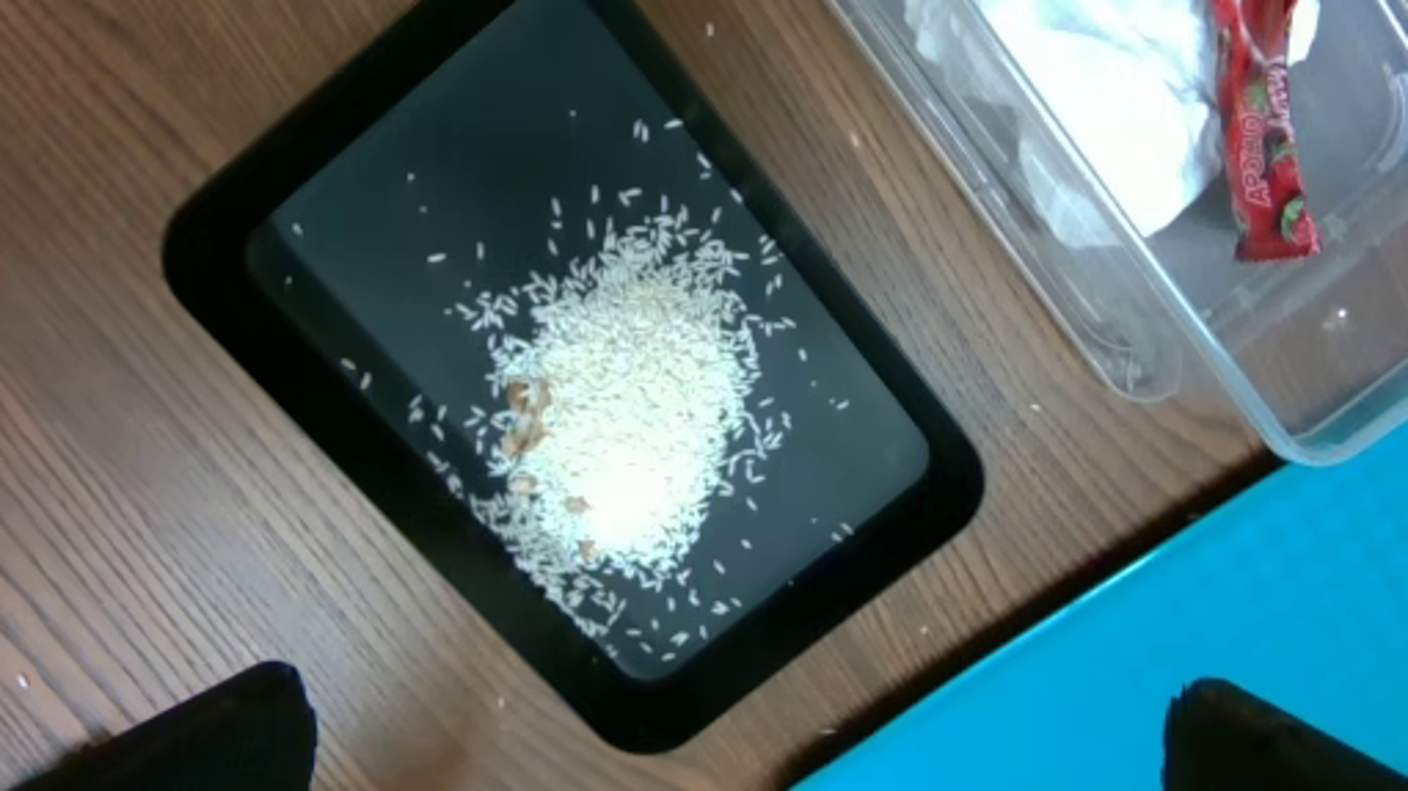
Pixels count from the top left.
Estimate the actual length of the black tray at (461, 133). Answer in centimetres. 29.5 centimetres
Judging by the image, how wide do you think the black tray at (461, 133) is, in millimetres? 206 millimetres
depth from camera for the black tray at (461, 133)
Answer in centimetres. 34.2 centimetres
